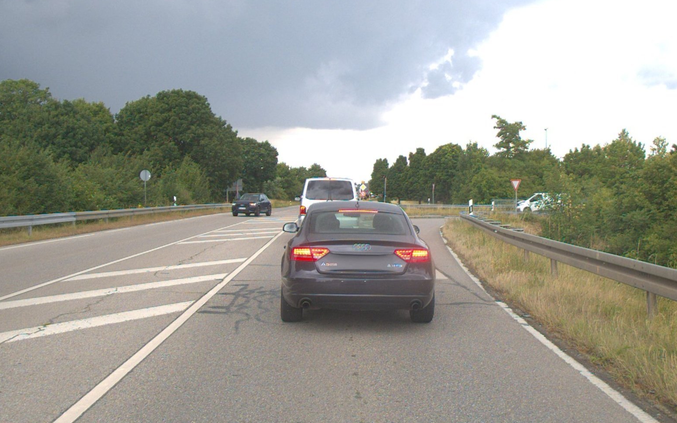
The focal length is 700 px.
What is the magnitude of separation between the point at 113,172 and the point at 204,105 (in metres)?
37.4

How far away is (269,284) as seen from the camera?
1181 centimetres

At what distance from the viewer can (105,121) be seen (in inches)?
2976

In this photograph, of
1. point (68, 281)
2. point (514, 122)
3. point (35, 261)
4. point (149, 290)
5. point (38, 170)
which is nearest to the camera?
point (149, 290)

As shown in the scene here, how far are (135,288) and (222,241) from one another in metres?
11.1

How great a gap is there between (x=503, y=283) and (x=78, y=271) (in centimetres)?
786

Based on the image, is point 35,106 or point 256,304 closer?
point 256,304

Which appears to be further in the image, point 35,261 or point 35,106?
point 35,106

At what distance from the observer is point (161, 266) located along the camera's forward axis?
14.6 meters

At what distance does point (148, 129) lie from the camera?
75.1 metres

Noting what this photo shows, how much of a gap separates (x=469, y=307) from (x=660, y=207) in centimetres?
2439

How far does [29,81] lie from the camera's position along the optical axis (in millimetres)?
79131

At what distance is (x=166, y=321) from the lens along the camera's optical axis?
8440mm

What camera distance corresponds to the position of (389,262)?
24.3ft

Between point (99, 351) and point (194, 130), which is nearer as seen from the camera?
point (99, 351)

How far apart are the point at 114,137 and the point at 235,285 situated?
67287mm

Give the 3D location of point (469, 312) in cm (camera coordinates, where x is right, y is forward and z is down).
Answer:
(170, 915, 125)

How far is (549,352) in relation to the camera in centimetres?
675

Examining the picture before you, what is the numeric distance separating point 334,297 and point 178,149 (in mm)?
66344

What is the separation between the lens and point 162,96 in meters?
77.1

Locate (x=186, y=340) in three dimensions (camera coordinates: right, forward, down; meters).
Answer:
(-1.57, 7.35, 1.27)

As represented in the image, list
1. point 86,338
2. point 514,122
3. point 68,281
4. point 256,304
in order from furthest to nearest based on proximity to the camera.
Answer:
point 514,122 > point 68,281 > point 256,304 > point 86,338

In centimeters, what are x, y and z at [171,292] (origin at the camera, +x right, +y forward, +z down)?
(-254, 1079, 117)
